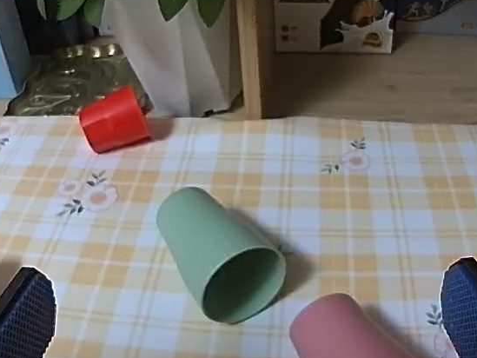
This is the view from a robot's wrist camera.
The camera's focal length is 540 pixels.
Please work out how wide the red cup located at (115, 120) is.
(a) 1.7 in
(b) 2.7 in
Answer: (b)
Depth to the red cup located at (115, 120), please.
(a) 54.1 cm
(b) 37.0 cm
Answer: (a)
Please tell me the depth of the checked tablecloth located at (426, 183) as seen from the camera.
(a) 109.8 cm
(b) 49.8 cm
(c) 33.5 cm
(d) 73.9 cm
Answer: (b)
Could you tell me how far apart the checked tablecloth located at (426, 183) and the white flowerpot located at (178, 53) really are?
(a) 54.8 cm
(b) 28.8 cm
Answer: (b)
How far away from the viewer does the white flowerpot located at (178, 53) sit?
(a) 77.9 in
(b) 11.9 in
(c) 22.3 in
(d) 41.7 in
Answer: (c)
